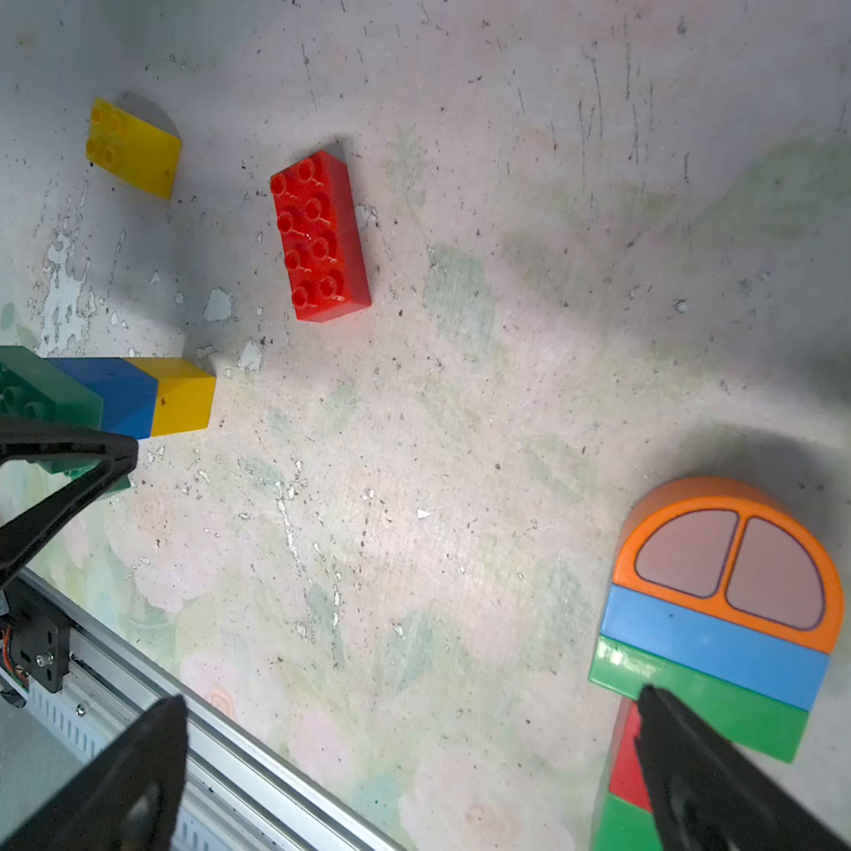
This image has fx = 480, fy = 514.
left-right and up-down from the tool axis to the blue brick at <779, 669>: right 0.119 meters; down 0.040 meters
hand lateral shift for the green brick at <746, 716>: right 0.113 meters
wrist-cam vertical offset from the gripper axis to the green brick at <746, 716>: down 0.058 meters
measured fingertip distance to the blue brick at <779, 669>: 0.133 meters
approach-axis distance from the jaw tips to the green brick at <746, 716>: 0.041 meters
